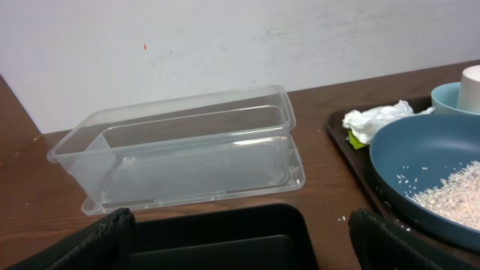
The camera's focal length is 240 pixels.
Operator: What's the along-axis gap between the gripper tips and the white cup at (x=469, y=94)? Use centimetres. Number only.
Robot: 24.9
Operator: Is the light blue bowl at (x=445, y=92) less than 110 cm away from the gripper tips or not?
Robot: Yes
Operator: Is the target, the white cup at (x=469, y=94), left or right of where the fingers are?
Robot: right
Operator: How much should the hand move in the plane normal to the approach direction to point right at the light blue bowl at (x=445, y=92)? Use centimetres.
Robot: 32.4 to the right, 3.5 down
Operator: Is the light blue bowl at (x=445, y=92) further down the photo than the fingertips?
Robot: No
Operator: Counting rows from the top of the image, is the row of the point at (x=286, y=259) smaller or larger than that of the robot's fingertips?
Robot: Larger
